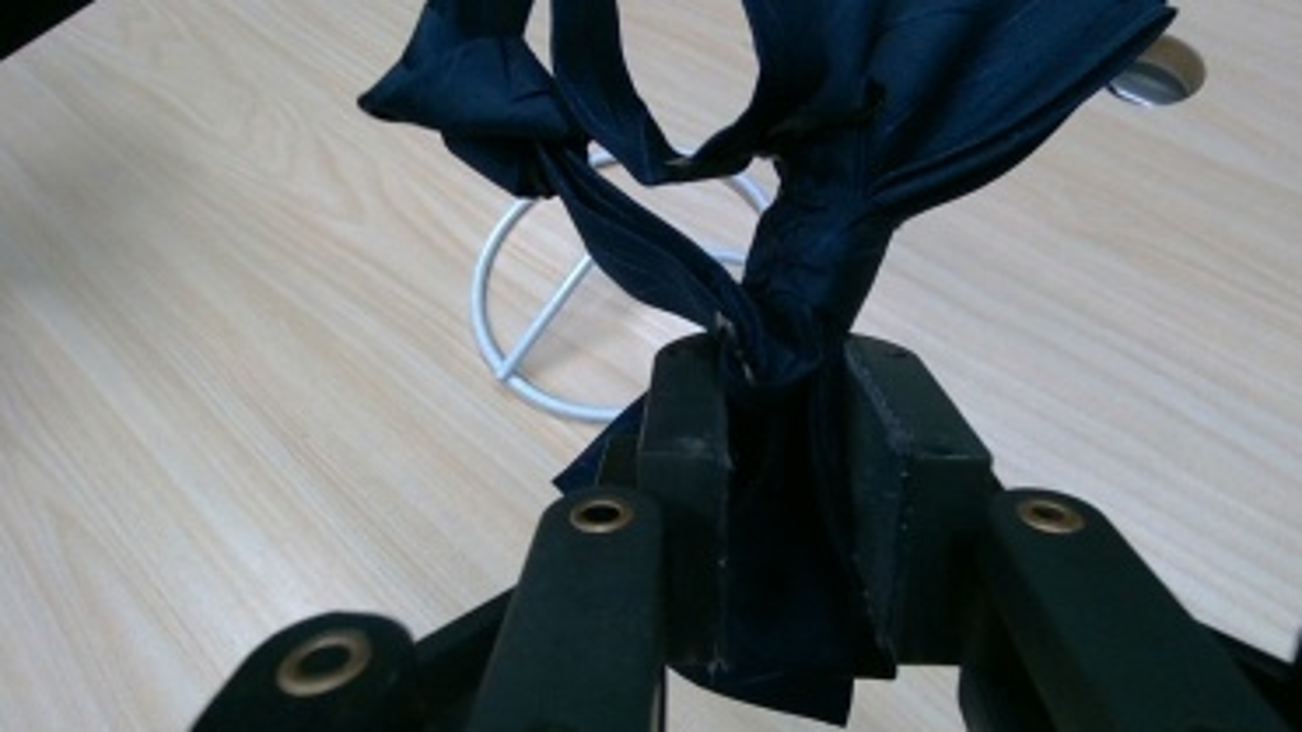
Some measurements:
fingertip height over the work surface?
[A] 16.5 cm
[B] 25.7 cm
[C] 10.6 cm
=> A
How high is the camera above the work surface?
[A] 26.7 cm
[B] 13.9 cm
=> A
